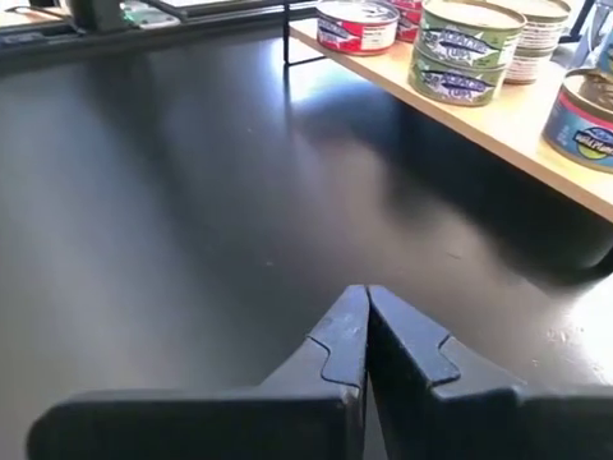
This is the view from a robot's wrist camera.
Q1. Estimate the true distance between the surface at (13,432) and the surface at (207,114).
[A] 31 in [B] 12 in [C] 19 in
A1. B

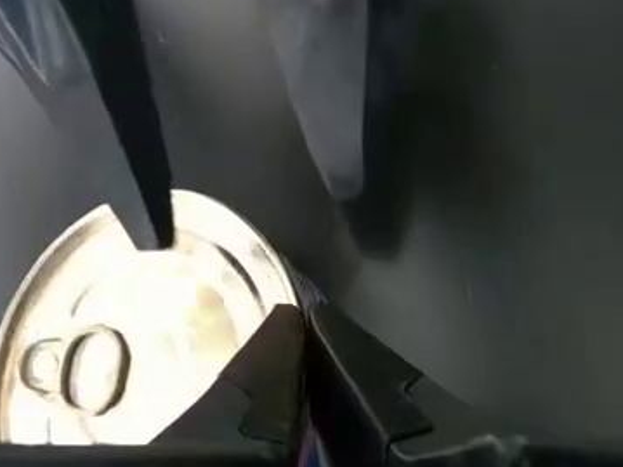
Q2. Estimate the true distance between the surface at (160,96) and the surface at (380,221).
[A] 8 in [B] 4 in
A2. B

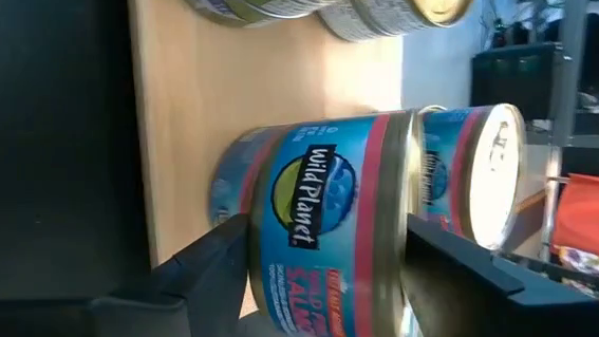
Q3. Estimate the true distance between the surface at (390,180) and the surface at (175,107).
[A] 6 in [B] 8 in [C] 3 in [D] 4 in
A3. D

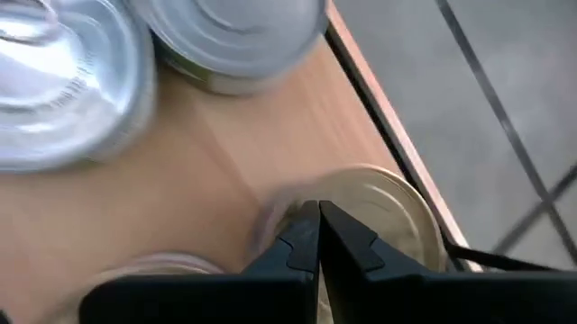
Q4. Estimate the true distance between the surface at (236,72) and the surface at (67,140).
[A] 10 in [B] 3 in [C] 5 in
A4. B

